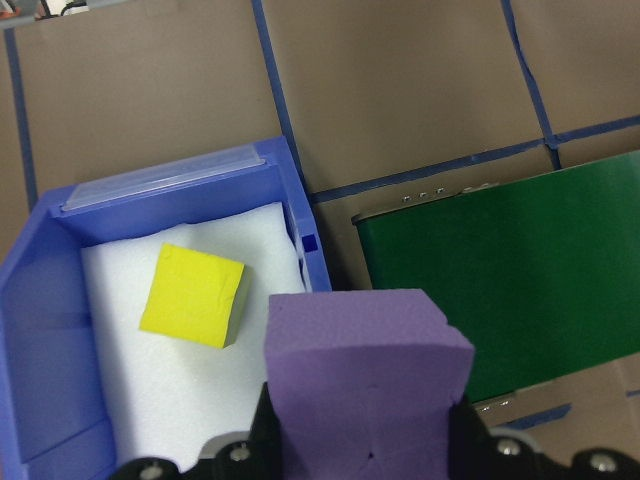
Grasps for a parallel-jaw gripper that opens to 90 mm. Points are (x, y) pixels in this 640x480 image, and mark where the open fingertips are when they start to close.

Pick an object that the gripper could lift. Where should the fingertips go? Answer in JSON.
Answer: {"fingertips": [[149, 285], [253, 308]]}

